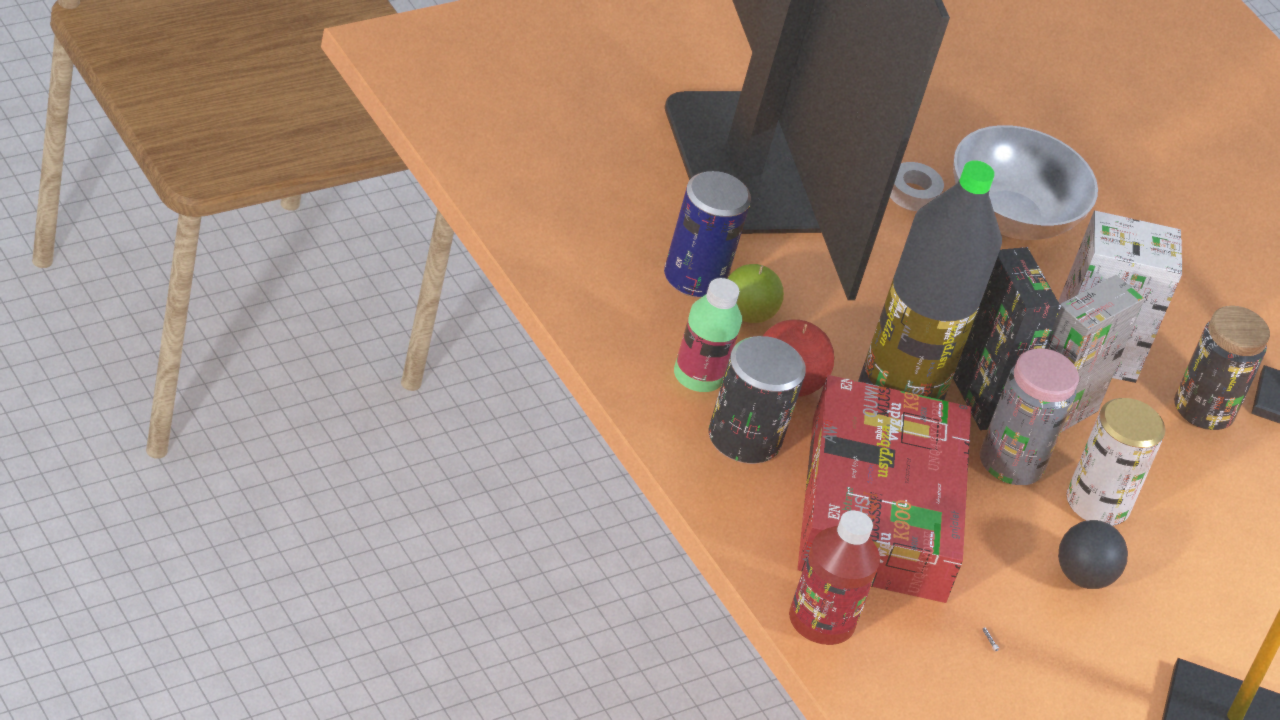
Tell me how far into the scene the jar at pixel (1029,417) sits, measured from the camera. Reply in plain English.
The scene depth at the jar at pixel (1029,417) is 3.25 meters.
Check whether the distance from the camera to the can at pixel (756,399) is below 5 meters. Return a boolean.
True
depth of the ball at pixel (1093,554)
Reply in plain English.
The scene depth at the ball at pixel (1093,554) is 3.19 meters.
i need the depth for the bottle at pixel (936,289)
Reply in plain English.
The bottle at pixel (936,289) appears at a camera distance of 3.21 meters.
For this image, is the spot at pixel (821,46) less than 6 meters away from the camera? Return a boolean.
True
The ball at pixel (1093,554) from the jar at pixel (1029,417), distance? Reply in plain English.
Measured in 3D, the distance from the ball at pixel (1093,554) to the jar at pixel (1029,417) is 0.15 meters.
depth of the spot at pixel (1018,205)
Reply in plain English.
The depth of the spot at pixel (1018,205) is 3.63 meters.
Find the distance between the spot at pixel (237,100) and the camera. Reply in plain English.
The camera's distance to the spot at pixel (237,100) comes out to 4.23 meters.
